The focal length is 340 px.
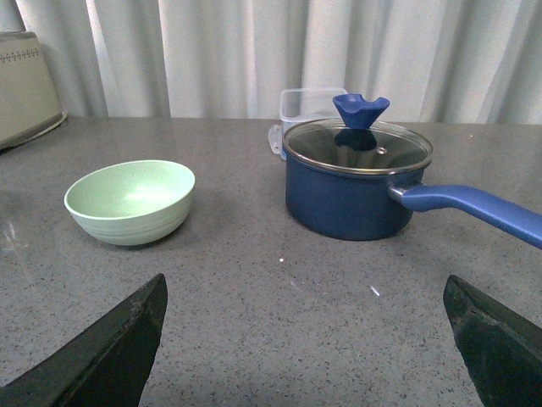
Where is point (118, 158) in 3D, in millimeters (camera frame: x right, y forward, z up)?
(-266, 585, 85)

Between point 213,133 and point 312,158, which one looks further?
point 213,133

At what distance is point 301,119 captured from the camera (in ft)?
2.47

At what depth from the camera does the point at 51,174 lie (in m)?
0.53

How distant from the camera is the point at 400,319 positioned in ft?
0.94

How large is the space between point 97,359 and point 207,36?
767 mm

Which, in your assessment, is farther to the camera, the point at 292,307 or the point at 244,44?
the point at 244,44

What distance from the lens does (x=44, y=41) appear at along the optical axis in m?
0.71

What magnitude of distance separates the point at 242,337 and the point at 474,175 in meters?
0.46

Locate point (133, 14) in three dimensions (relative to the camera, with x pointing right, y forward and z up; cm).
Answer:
(-28.9, 69.9, 40.3)

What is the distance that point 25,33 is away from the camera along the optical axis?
65.9cm

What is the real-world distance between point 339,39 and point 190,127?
35.8 centimetres

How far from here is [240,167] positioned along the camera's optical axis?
0.55 meters

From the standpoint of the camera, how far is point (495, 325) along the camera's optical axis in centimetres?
7.9

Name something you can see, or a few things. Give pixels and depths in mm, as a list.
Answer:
- green bowl (129,202): 425 mm
- whole lidded pot (355,183): 337 mm

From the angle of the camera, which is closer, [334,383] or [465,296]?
[465,296]

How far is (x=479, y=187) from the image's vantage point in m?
0.49

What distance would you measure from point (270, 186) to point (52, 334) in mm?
315
